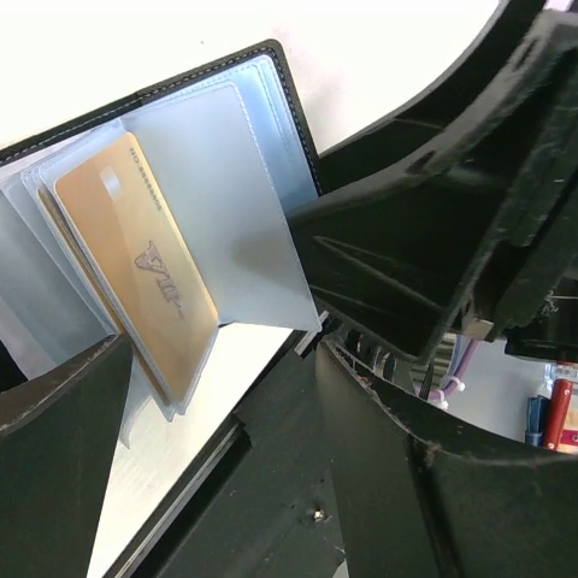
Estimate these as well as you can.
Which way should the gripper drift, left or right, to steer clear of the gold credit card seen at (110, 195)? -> right
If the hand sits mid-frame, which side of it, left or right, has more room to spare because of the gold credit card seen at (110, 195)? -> right
